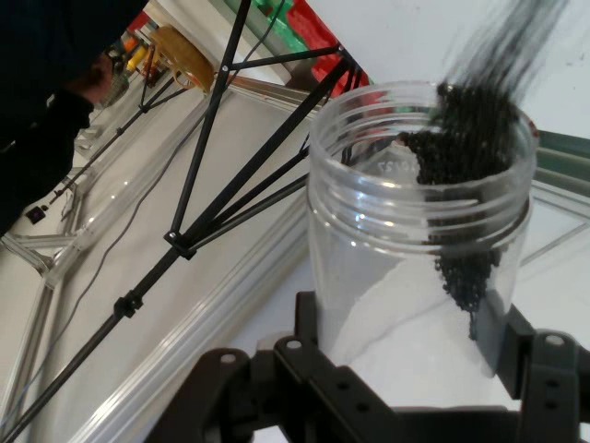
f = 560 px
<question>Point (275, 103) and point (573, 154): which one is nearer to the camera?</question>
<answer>point (573, 154)</answer>
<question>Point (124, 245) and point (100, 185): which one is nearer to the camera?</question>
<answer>point (124, 245)</answer>
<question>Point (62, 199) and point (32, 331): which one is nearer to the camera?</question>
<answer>point (32, 331)</answer>
